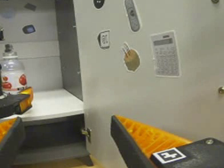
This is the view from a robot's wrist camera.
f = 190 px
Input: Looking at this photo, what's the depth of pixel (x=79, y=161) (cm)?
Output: Pixel (x=79, y=161) is at a depth of 60.6 cm.
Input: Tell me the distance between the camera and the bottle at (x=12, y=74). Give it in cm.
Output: Along the camera's viewing axis, the bottle at (x=12, y=74) is 43.4 cm out.
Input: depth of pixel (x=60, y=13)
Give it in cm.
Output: Pixel (x=60, y=13) has a depth from the camera of 66.6 cm.
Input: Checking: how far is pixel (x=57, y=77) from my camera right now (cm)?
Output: The distance between the lens and pixel (x=57, y=77) is 81.3 cm.
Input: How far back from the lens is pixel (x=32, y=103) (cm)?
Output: Seen from the camera, pixel (x=32, y=103) lies at a depth of 57.8 cm.
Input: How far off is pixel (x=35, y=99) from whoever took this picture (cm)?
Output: By my estimate, pixel (x=35, y=99) is 63.8 cm from the camera.
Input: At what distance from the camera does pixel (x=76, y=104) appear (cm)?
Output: The picture puts pixel (x=76, y=104) at a depth of 55.3 cm.
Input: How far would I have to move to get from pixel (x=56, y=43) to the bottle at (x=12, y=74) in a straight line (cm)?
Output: Pixel (x=56, y=43) and the bottle at (x=12, y=74) are 38.8 cm apart.
